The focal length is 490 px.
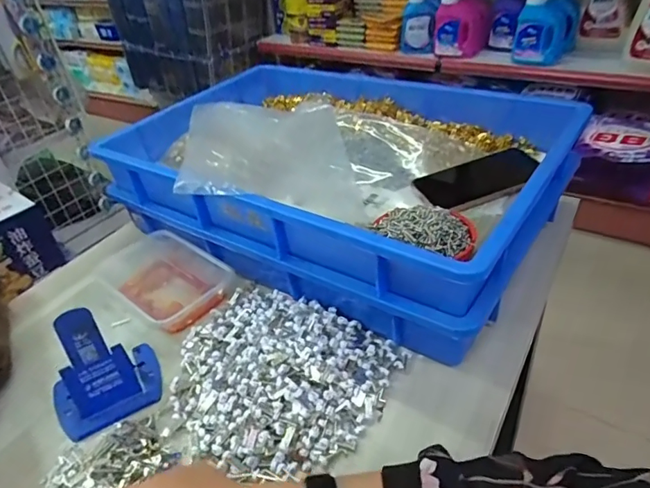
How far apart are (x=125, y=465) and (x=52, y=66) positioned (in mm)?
1524

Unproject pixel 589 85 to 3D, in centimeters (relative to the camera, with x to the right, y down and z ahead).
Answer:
(68.1, -40.8, 126.1)

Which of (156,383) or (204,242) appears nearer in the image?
(156,383)

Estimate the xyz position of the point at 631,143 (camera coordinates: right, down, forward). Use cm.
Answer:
(81.5, -26.6, 130.1)

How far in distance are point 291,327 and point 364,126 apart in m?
0.339

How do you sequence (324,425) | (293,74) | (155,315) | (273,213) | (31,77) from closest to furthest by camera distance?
(324,425) < (273,213) < (155,315) < (293,74) < (31,77)

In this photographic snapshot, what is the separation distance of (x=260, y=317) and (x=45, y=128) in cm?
147.8

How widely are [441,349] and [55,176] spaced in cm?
167.2

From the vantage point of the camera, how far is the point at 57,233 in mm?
1780

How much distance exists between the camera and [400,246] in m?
0.408

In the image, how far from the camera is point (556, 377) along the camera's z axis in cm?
125.2

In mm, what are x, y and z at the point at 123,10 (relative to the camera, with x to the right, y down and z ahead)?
(-921, -1066, 2231)

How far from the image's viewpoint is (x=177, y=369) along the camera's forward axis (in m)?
0.513

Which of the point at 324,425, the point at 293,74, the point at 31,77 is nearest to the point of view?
the point at 324,425

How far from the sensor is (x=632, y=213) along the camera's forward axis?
4.488ft

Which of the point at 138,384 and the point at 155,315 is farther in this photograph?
the point at 155,315

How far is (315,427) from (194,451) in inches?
4.29

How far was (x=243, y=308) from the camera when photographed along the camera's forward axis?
56.5 cm

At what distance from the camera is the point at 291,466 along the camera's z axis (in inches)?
16.22

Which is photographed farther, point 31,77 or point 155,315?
point 31,77

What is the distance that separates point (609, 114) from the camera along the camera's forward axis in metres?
1.360

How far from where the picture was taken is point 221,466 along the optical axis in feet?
1.358

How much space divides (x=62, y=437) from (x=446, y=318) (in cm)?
37.7
